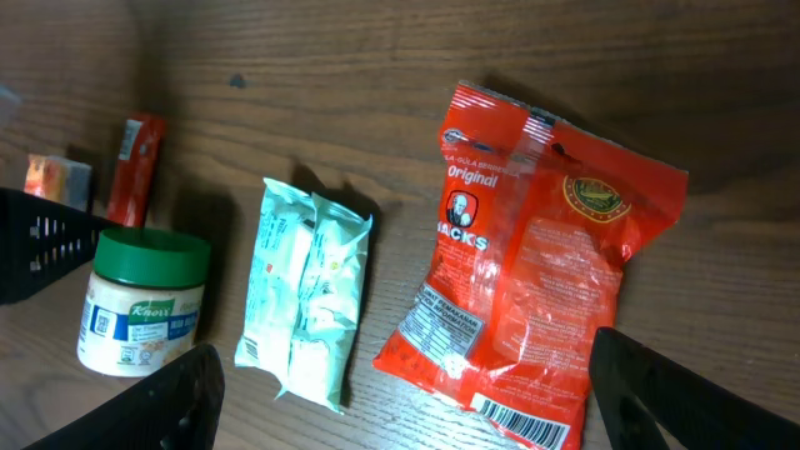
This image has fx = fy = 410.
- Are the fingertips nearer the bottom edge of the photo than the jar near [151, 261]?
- Yes.
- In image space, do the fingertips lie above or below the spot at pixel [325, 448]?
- Above.
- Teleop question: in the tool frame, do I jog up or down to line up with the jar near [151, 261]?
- Down.
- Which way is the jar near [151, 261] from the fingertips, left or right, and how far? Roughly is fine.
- 15 centimetres to the left.
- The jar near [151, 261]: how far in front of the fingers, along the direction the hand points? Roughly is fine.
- 14 centimetres.
